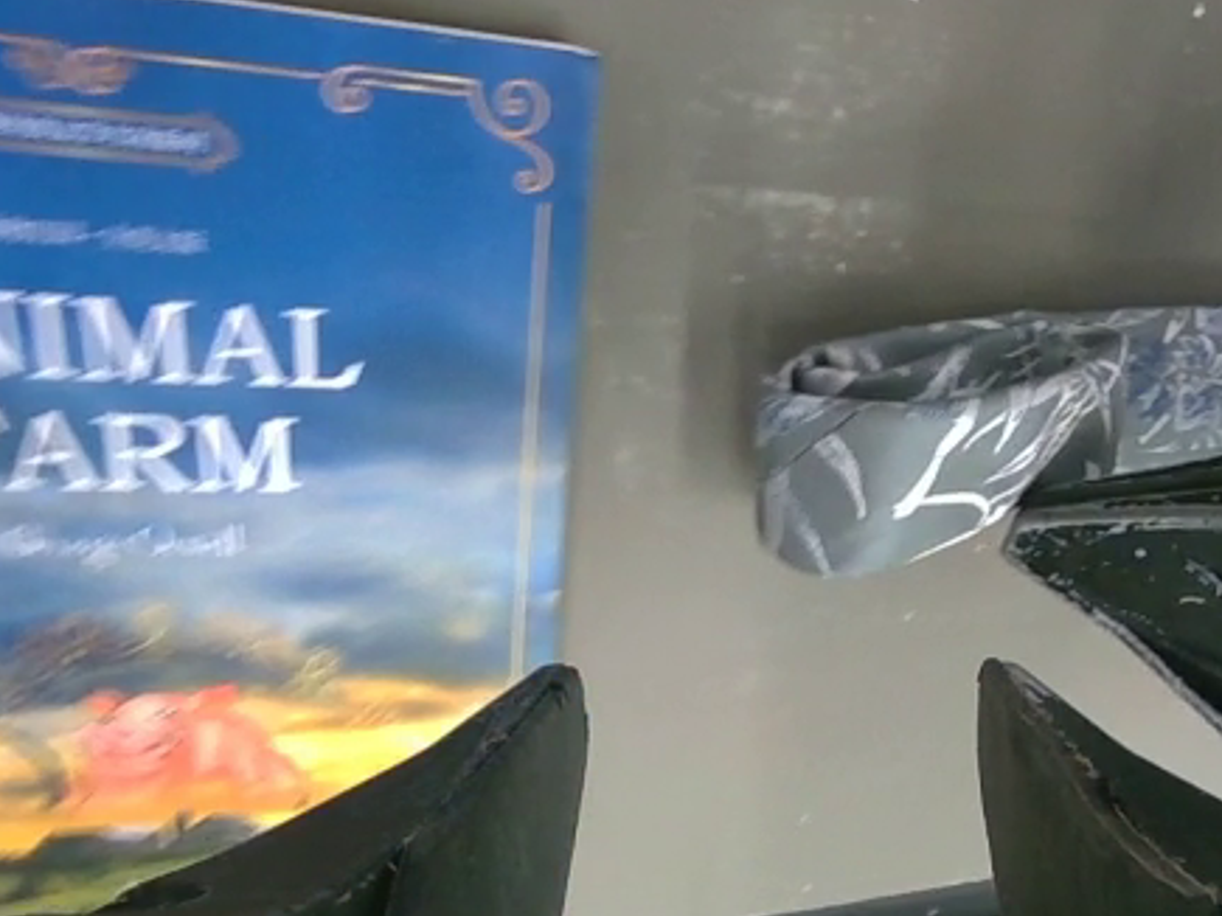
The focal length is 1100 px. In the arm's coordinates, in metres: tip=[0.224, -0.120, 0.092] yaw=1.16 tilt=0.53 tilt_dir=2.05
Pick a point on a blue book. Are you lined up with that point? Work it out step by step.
Blue book: at (195, 434)
Spot straight below the gripper: (640, 468)
Error right in the picture ≈ -0.076 m
Error up in the picture ≈ 0.021 m
Picture right, in the arm's axes = (cos(yaw), sin(yaw)) = (cos(1.16), sin(1.16)) = (0.399, 0.917)
Picture up, in the arm's axes = (-sin(yaw), cos(yaw)) = (-0.917, 0.399)
Move = error right × picture right + error up × picture up = -0.076 × (0.399, 0.917) + 0.021 × (-0.917, 0.399) = (-0.050, -0.061) m
Target = tip + move = (0.224, -0.120) + (-0.050, -0.061) = (0.174, -0.181) m
Distance to move = √((-0.050)² + (-0.061)²) = 0.079 m
Lined up (within 0.02 m)? 0.079 ≥ 0.02, so no
